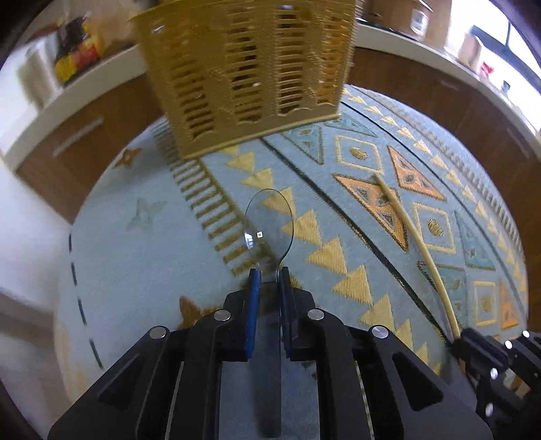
Measured from the camera, the point at (235, 153) is 18.4 centimeters away.
The point at (237, 129) has a depth from the camera of 17.8 centimeters.
From the viewpoint of this photo, the point at (402, 197) is 15.8 centimeters away.
Between the point at (370, 315) and the point at (347, 100), the one lying at greater depth is the point at (347, 100).
For the point at (270, 380) versus the point at (111, 294), closer to the camera is the point at (270, 380).
